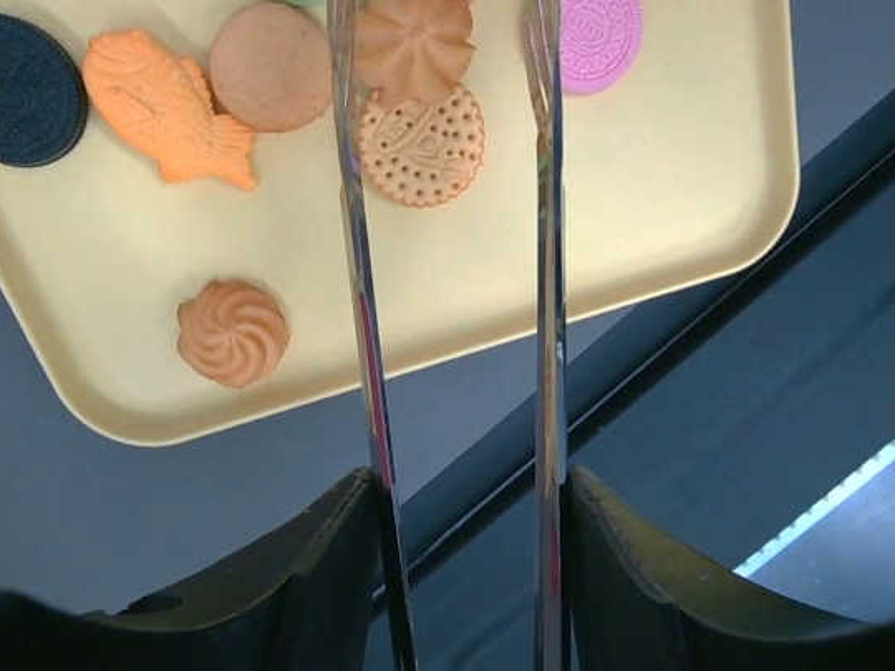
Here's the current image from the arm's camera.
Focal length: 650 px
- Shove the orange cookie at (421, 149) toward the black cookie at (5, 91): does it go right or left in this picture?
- left
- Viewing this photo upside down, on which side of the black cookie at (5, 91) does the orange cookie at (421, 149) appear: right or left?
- left
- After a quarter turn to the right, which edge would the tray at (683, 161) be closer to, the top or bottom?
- bottom
